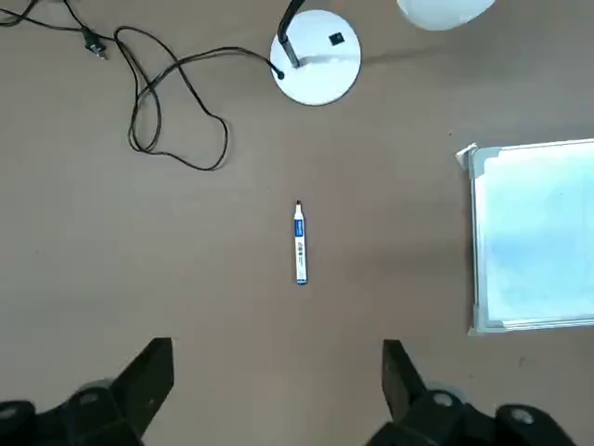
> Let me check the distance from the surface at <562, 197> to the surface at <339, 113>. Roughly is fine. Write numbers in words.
thirty-seven centimetres
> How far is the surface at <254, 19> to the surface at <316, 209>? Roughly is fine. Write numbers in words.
thirty-one centimetres
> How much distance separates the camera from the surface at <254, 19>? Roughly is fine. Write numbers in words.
fifty-six centimetres
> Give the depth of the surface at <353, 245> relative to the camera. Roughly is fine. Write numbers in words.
fifty-nine centimetres
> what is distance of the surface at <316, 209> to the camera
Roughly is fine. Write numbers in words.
fifty-nine centimetres
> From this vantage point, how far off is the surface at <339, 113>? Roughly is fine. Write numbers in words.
fifty-seven centimetres
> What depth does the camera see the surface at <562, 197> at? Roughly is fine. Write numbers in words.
fifty-five centimetres
